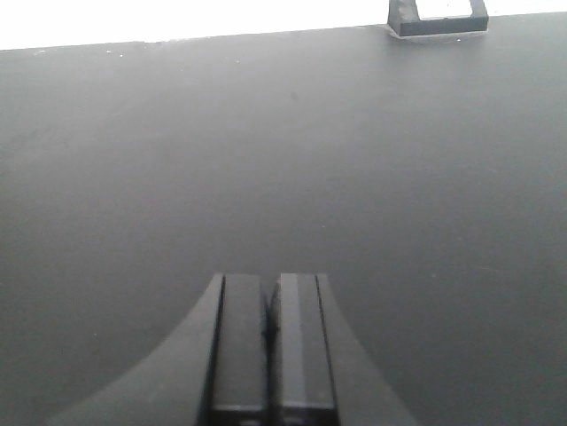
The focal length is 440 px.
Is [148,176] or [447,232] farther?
[148,176]

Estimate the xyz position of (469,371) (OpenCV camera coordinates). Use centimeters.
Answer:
(10.5, 9.5, 23.6)

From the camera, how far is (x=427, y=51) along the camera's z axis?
69.3cm

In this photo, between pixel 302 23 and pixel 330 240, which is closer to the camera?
pixel 330 240

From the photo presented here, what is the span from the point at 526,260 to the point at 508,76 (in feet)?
1.20

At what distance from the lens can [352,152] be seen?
44.1 centimetres

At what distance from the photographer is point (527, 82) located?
559 mm

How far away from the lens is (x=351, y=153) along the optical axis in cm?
44.0

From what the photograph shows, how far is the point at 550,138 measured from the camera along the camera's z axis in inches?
17.31

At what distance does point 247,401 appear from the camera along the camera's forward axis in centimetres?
7.6

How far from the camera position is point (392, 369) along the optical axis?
0.23 metres

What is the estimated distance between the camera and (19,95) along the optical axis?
2.103 ft

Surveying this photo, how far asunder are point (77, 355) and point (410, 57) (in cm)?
60.7

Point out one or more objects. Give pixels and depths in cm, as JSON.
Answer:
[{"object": "matte black bench", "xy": [267, 160], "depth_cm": 44.2}, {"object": "dark socket housing", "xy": [439, 22], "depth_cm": 74.7}, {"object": "white wall", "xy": [178, 18], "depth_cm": 90.6}]

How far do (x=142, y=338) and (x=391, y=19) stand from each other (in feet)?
2.46

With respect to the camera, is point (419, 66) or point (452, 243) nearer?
point (452, 243)

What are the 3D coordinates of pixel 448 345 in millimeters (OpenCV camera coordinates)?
(99, 86, 248)

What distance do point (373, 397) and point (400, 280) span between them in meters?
0.23
